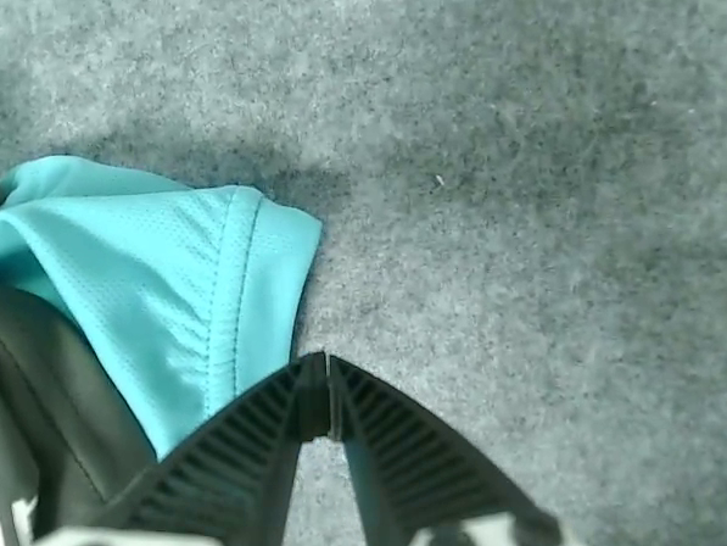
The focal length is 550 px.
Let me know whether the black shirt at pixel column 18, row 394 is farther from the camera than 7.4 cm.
Yes.
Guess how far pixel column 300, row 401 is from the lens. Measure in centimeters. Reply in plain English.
In camera coordinates, pixel column 300, row 401 has a depth of 11.7 cm.
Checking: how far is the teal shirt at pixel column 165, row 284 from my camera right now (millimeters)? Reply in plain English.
From the lens, the teal shirt at pixel column 165, row 284 is about 147 mm away.
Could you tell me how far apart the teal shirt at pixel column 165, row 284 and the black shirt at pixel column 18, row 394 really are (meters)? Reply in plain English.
The estimated distance from the black shirt at pixel column 18, row 394 to the teal shirt at pixel column 165, row 284 is 0.042 m.
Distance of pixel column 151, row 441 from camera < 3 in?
No.
